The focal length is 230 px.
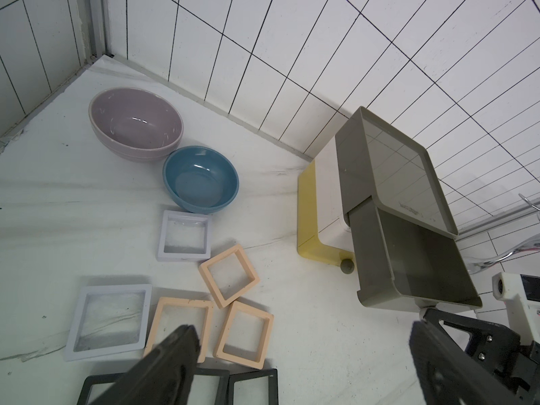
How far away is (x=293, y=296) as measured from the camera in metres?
0.415

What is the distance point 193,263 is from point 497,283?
0.408m

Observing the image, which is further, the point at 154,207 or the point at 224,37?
the point at 224,37

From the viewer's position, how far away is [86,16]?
435 millimetres

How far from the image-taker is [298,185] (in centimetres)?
54.0

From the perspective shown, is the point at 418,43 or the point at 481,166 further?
the point at 481,166

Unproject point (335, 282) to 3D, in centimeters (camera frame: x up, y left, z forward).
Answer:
(-16.1, -14.4, 47.2)

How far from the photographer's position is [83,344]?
0.915 ft

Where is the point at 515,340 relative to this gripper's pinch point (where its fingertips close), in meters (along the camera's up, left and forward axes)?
(-0.087, -0.249, 0.116)

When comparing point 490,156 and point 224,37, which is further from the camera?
point 490,156

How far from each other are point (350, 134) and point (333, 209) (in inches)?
5.16

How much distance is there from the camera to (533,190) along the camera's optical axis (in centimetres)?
59.3

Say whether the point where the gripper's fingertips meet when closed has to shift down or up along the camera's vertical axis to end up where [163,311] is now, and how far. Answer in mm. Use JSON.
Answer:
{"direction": "down", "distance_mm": 86}

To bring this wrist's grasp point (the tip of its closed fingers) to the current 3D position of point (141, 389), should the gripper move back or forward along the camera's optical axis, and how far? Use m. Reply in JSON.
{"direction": "back", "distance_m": 0.026}

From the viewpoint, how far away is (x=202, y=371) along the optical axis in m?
0.300

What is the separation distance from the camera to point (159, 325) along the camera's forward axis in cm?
31.2

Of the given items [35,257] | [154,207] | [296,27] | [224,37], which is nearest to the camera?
[35,257]

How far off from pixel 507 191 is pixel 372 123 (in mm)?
592

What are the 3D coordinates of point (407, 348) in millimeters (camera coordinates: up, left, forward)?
(-311, -313, 479)

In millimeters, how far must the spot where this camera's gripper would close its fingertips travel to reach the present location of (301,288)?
354

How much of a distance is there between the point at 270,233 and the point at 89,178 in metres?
0.291

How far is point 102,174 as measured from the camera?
1.216ft

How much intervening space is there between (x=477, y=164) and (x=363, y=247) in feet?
1.776

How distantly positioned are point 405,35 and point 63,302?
24.53 inches

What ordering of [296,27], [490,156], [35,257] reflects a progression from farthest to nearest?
[490,156] > [296,27] > [35,257]

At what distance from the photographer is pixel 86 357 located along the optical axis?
0.272 m

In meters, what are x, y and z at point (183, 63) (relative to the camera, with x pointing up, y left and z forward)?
(0.273, 0.176, 0.500)
